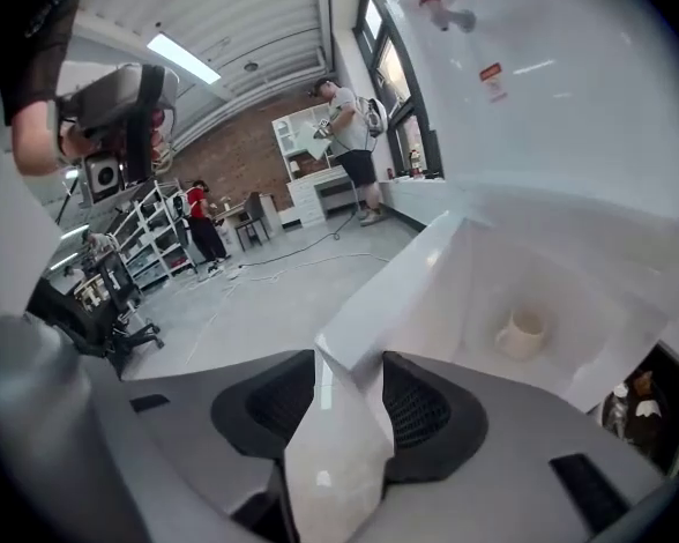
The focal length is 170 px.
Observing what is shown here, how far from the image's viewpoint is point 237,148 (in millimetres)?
2759

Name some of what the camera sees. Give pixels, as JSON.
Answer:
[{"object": "pale mug", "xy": [520, 333]}]

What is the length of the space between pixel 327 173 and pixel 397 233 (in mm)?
1803

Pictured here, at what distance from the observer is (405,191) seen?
1259 millimetres

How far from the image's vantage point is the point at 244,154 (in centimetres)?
282.0

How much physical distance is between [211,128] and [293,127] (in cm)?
186.0

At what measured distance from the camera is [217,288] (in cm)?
155.0

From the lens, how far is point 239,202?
129.94 inches

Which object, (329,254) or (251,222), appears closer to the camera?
(329,254)

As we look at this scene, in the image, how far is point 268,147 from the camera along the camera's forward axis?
9.104ft

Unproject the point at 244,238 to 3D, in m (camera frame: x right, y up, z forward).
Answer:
(-1.762, 0.604, 3.010)

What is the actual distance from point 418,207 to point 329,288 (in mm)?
832

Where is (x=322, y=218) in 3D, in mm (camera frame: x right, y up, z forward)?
(-284, 879, 2859)

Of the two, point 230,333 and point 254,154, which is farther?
point 254,154

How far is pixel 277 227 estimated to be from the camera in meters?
3.273

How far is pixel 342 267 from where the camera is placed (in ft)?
3.708

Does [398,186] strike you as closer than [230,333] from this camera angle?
No

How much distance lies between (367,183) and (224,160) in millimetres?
3152
